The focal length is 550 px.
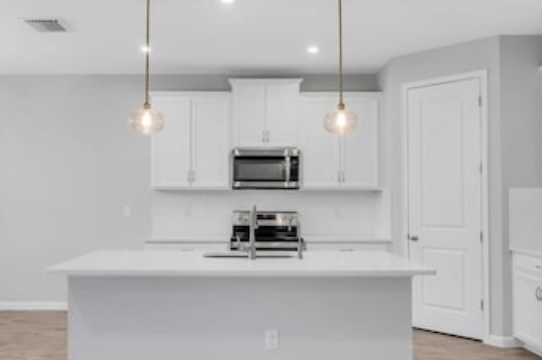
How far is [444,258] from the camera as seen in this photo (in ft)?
16.7

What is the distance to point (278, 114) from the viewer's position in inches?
232

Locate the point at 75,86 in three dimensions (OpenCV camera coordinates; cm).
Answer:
(-223, -107, 614)

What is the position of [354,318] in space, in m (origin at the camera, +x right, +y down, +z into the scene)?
(0.51, 0.86, 3.40)

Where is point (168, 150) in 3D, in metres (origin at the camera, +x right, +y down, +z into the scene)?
(-1.11, -0.31, 5.86)

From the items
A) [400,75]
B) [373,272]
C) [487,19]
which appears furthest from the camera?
[400,75]

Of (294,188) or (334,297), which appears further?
(294,188)

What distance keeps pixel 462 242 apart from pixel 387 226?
995 millimetres

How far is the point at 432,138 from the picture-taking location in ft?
17.1

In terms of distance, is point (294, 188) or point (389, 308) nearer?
point (389, 308)

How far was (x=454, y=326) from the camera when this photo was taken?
5030 mm

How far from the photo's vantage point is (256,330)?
339 centimetres

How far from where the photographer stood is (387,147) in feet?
18.8

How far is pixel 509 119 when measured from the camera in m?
4.80

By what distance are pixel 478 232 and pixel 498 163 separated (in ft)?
2.06

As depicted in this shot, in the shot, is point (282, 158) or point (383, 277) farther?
point (282, 158)

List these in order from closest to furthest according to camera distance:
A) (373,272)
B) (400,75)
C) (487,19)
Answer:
(373,272)
(487,19)
(400,75)

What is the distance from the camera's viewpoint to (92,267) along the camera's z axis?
3.12 metres

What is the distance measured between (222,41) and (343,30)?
1.08 m

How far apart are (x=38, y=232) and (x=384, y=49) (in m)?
4.19

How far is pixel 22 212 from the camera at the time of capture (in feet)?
19.8

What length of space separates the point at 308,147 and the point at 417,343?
227 cm

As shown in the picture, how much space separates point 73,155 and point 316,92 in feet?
9.26
